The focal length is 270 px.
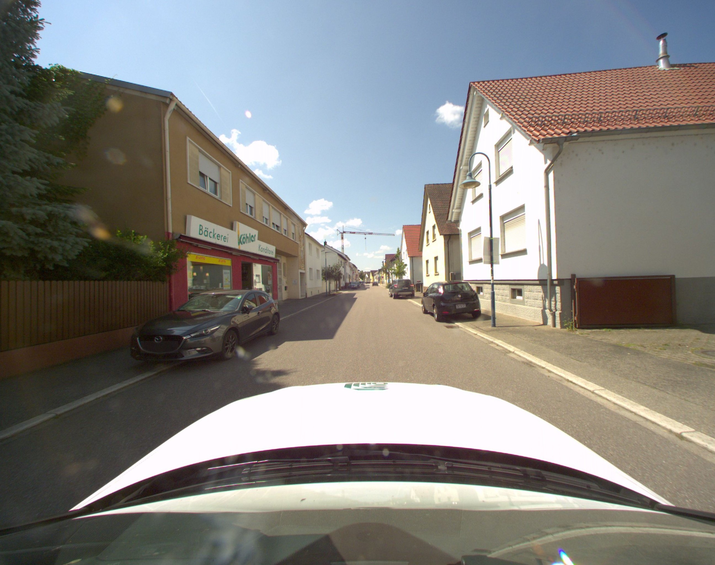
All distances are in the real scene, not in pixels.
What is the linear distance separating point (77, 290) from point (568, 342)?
35.5 ft

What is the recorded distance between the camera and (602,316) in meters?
7.19

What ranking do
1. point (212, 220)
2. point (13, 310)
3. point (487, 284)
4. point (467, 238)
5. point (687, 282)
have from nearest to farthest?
point (13, 310) → point (687, 282) → point (212, 220) → point (487, 284) → point (467, 238)

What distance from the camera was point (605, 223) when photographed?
7317 millimetres

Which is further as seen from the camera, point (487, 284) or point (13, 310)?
point (487, 284)

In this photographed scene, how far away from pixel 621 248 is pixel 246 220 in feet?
50.1

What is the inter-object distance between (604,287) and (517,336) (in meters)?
2.85

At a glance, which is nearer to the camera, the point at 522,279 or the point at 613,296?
the point at 613,296

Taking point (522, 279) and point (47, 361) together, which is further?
point (522, 279)

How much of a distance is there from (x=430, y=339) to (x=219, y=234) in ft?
31.3

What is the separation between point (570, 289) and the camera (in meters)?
7.40

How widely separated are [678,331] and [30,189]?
1328 cm

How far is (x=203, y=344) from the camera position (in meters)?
5.12

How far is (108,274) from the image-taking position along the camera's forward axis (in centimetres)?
667

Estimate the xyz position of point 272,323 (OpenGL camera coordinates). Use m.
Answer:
(-2.77, -1.30, -8.24)

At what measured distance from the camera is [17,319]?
4815 mm

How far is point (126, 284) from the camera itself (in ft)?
23.0

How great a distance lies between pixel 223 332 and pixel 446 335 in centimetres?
559

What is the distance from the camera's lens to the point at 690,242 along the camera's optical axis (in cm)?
718

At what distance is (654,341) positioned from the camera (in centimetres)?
566

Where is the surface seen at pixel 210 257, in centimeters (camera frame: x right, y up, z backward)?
(-625, 93, -1096)

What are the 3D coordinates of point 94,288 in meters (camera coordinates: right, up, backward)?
(-6.18, -0.19, -6.16)

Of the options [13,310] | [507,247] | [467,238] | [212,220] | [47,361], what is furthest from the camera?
[467,238]
